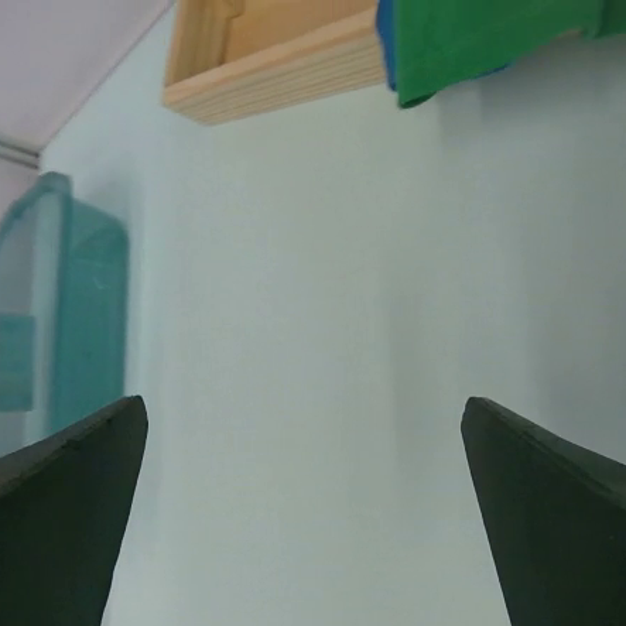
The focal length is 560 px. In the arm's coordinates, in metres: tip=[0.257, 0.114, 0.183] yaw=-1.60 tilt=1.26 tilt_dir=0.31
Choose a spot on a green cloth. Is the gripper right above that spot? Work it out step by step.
Green cloth: pixel (450, 41)
Where the gripper would land: (561, 430)
Error right in the picture: about 0.006 m (as if seen from straight overhead; perspective puts the point's pixel left of the landing spot)
Error up in the picture: about 0.161 m
Picture right, in the arm's axes = (cos(yaw), sin(yaw)) = (cos(-1.60), sin(-1.60)) = (-0.029, -1.000)
Picture up, in the arm's axes = (-sin(yaw), cos(yaw)) = (1.000, -0.029)
Move = error right * picture right + error up * picture up = 0.006 * (-0.029, -1.000) + 0.161 * (1.000, -0.029) = (0.161, -0.011) m
New position = tip + move = (0.257, 0.114) + (0.161, -0.011) = (0.418, 0.103) m
Length of the move = sqrt(0.161^2 + (-0.011)^2) = 0.161 m
Lined up (within 0.02 m)? 0.161 >= 0.02, so no
